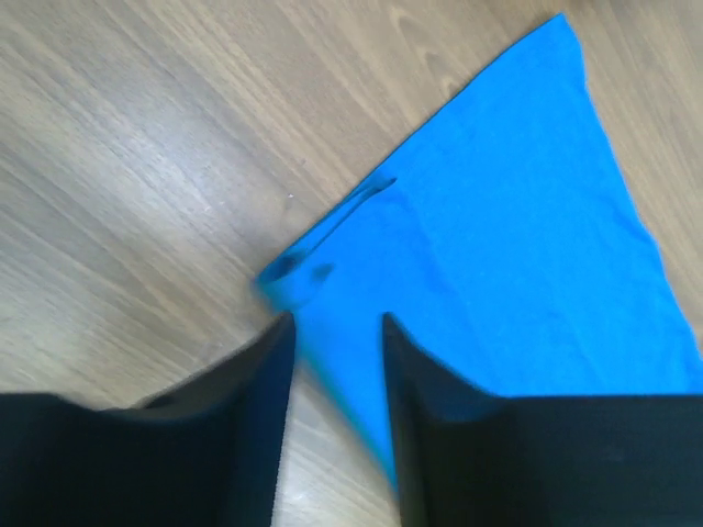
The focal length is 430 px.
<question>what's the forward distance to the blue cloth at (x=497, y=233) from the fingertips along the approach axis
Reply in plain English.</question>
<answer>The forward distance from the fingertips along the gripper's axis to the blue cloth at (x=497, y=233) is 12.5cm.</answer>
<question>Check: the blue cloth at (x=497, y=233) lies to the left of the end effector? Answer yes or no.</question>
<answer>no</answer>
